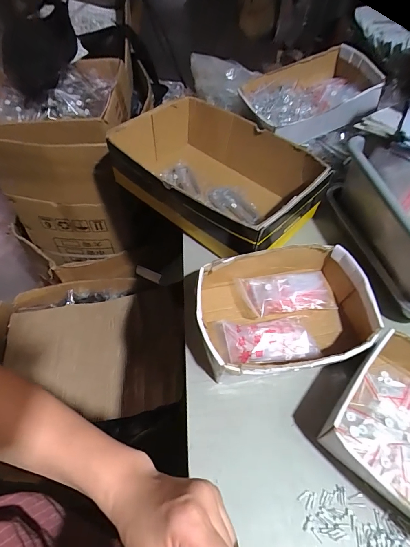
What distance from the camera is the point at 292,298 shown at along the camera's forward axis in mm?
483

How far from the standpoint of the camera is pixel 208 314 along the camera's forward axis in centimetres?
48.8

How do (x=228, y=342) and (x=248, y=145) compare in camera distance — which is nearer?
(x=228, y=342)

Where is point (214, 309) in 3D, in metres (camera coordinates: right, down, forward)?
(0.015, 0.055, 0.492)

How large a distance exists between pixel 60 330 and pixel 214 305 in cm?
67.8

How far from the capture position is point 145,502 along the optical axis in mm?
262

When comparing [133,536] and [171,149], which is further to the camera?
[171,149]

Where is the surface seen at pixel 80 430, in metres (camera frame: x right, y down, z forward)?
(-0.123, 0.156, 0.322)

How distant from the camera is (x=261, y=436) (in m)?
0.39

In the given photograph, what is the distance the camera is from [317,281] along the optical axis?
0.50 m

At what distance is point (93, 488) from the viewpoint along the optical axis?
0.29 metres

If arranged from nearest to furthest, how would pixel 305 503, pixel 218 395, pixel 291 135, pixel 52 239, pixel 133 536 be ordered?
pixel 133 536 → pixel 305 503 → pixel 218 395 → pixel 291 135 → pixel 52 239

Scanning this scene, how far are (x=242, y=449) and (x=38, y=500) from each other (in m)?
0.29

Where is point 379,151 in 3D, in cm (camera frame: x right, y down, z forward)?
(27.6, -19.3, 51.4)

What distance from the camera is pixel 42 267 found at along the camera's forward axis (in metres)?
1.09

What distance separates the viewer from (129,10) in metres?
1.00

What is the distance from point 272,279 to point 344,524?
30.4 centimetres

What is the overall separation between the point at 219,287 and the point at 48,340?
0.70 metres

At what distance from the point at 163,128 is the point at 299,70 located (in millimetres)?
307

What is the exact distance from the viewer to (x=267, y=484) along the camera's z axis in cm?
36.2

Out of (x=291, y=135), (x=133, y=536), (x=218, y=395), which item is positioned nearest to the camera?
(x=133, y=536)

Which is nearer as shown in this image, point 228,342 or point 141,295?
point 228,342

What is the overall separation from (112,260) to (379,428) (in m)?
0.79
